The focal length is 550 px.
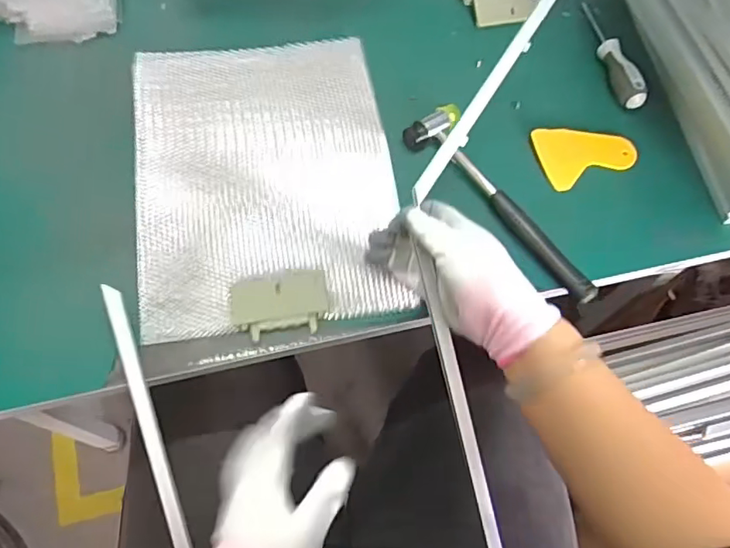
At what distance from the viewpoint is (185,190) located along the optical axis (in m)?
0.54

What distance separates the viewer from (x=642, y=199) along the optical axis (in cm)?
59.9

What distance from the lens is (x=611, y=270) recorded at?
60.2 centimetres

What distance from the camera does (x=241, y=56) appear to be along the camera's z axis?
624 mm

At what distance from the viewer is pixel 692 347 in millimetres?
793

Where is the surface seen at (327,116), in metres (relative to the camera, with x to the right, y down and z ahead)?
(-0.041, -0.164, 0.591)

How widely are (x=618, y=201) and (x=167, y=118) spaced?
477 mm

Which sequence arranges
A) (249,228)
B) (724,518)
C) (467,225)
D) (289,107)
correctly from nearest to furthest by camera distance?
(724,518) < (467,225) < (249,228) < (289,107)

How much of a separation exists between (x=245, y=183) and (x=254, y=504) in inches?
12.11

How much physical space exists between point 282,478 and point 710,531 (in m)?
0.28

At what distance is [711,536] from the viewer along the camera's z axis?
1.147 ft

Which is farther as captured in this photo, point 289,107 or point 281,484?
point 289,107

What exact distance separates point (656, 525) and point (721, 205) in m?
0.35

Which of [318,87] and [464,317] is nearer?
[464,317]

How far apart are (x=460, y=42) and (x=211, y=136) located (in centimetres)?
31.0

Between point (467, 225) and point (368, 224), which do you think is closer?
point (467, 225)

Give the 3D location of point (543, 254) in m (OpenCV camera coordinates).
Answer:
(0.168, -0.018, 0.537)

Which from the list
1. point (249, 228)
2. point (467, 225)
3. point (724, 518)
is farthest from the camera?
point (249, 228)

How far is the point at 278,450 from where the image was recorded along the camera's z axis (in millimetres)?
394

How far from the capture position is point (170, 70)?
0.59 meters

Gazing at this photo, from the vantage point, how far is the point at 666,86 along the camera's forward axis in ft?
2.00

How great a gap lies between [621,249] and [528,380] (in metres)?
0.27

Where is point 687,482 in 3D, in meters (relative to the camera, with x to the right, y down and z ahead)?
(0.206, 0.134, 0.360)
